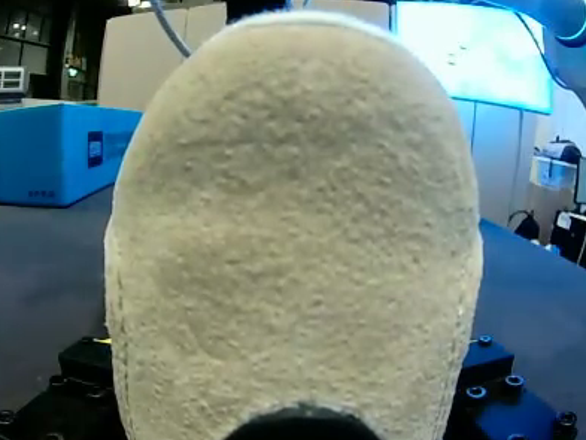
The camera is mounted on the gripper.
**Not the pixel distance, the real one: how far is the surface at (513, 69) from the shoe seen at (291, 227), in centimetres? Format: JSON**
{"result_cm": 208.9}

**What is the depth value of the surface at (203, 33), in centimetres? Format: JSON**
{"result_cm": 207.7}

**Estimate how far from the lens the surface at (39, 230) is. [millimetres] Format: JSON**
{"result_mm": 263}

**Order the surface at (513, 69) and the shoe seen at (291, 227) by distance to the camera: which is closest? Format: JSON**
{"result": "shoe seen at (291, 227)"}

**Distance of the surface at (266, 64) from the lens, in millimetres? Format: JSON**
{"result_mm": 44}

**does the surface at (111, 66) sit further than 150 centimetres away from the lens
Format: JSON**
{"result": true}

